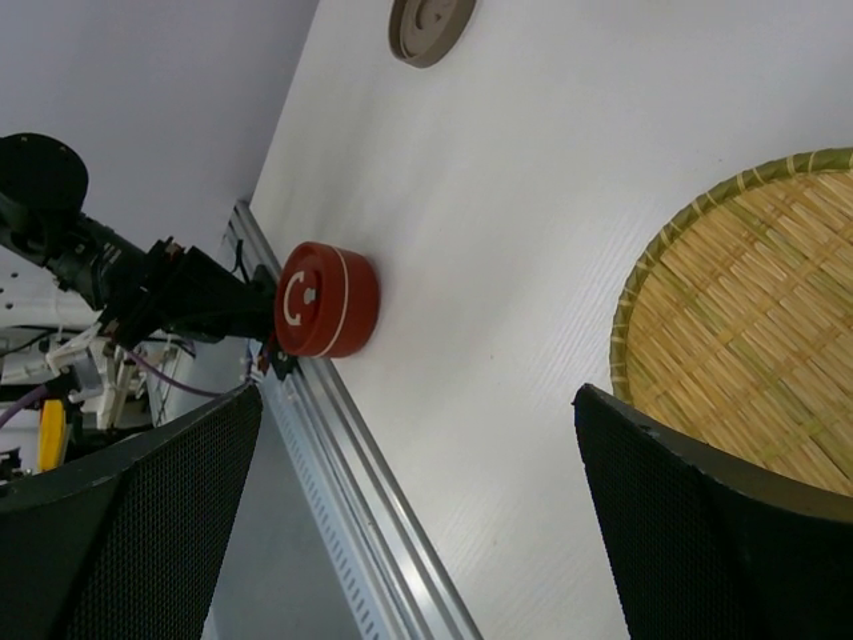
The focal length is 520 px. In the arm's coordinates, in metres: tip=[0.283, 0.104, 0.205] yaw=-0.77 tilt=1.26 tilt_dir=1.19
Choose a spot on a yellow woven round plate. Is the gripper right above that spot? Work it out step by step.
Yellow woven round plate: pixel (733, 336)
Spot straight below the gripper: (688, 412)
Offset right in the image ~ 0.025 m
Offset up in the image ~ 0.036 m
Image right, in the arm's axes = (cos(yaw), sin(yaw)) = (cos(-0.77), sin(-0.77)) = (0.718, -0.696)
Image up, in the arm's axes = (-sin(yaw), cos(yaw)) = (0.696, 0.718)
Move = offset right * image right + offset up * image up = 0.025 * (0.718, -0.696) + 0.036 * (0.696, 0.718) = (0.043, 0.008) m
New position = tip + move = (0.283, 0.104) + (0.043, 0.008) = (0.326, 0.112) m
Length of the move = sqrt(0.043**2 + 0.008**2) = 0.044 m
Lined up (within 0.02 m)? 0.044 >= 0.02, so no
